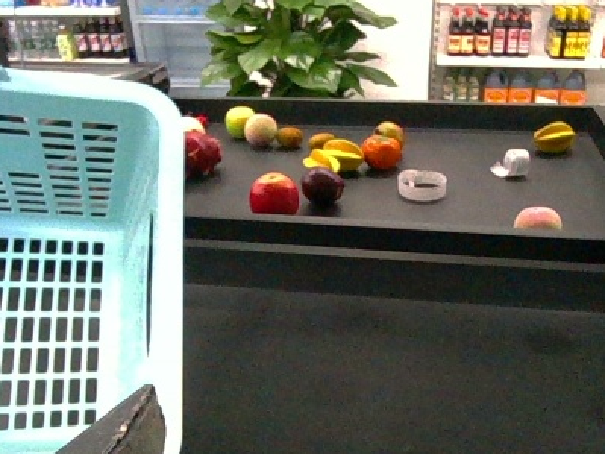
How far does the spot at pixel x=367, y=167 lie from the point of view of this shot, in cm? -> 134.4 cm
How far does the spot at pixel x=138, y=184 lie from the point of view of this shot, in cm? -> 47.4 cm
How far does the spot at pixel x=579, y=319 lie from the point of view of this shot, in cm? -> 82.1 cm
